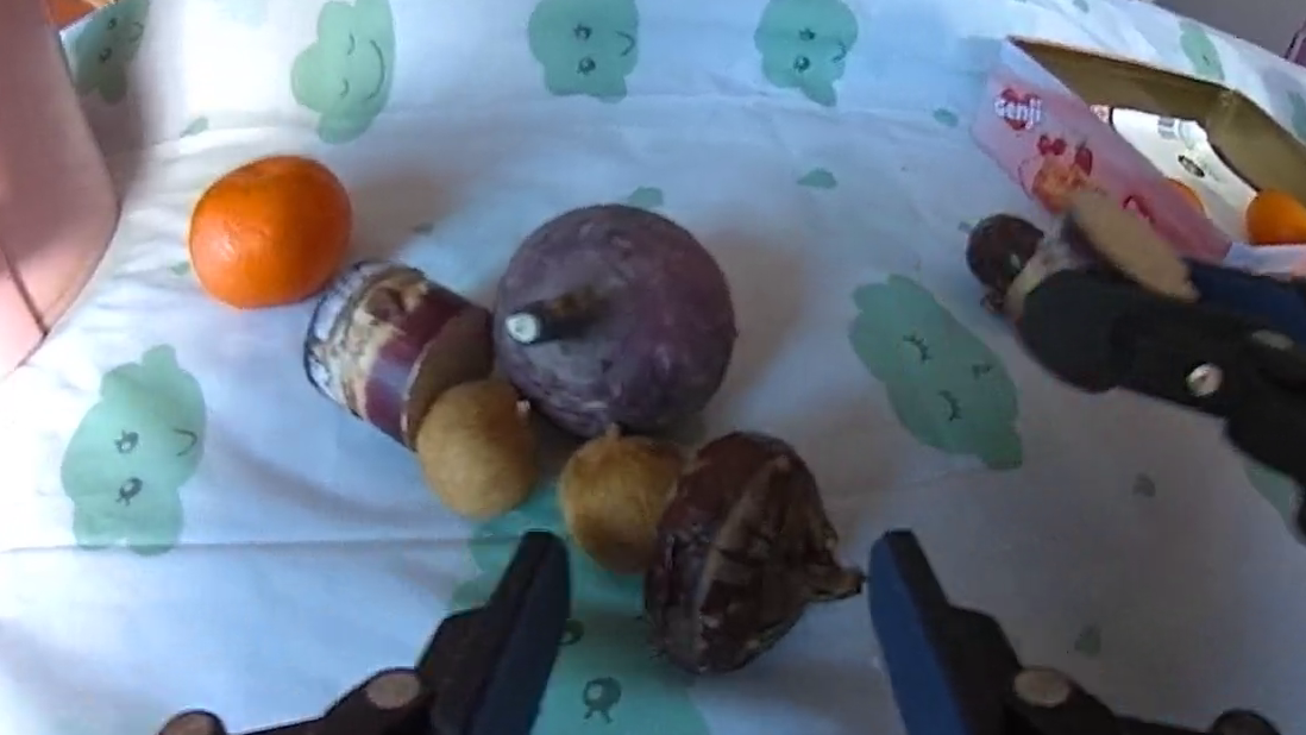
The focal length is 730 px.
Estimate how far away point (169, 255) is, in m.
0.182
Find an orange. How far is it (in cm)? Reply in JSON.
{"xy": [271, 232], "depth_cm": 15.6}
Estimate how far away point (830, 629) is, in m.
0.136
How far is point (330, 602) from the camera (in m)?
0.123
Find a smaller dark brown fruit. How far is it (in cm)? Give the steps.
Location: (747, 542)
Opposite edges: (645, 606), (819, 494)
Span in the image = sqrt((819 - 645)^2 + (606 - 494)^2) = 207 px
Real span: about 3.4 cm
Distance = focal length * real span / span in the image = 730 * 3.4 / 207 = 12.0 cm
